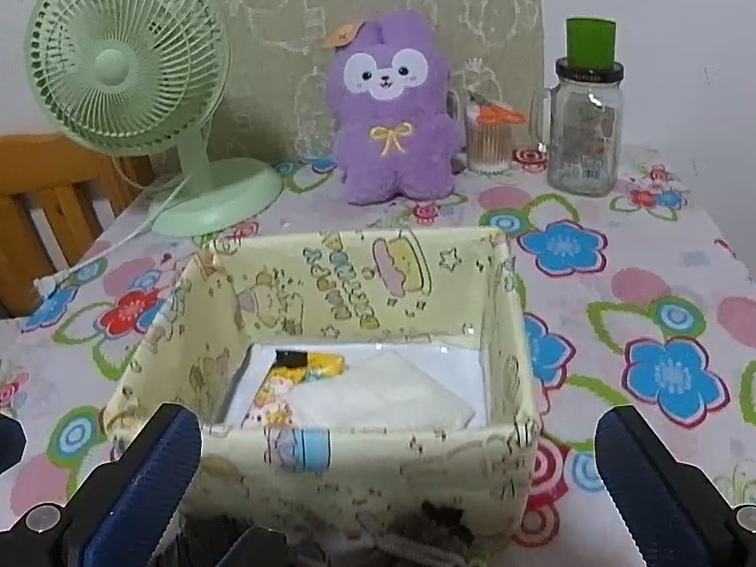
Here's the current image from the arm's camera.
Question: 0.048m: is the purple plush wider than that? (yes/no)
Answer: Yes

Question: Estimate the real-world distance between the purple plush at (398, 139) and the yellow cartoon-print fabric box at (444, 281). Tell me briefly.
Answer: About 0.24m.

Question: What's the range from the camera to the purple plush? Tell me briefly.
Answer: 0.51m or so.

